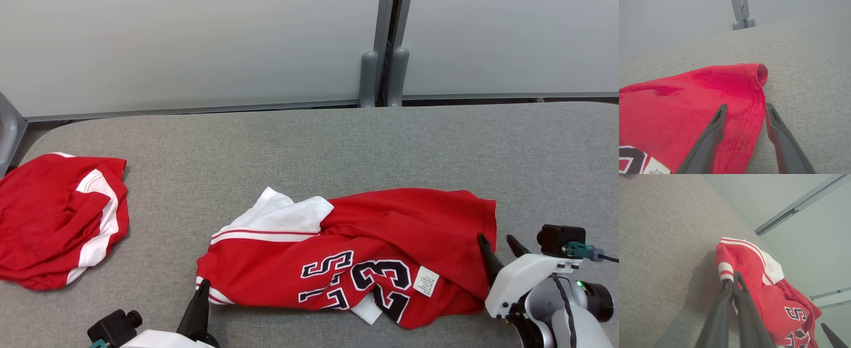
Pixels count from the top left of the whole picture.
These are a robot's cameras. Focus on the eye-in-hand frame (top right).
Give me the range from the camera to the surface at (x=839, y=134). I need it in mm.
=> 115
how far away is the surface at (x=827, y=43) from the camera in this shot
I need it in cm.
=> 19.8
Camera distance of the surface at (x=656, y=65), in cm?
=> 27.5
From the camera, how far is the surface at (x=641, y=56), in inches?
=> 13.3
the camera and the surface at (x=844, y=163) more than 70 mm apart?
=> Yep.
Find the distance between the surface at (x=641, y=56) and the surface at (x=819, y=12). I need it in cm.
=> 73.1
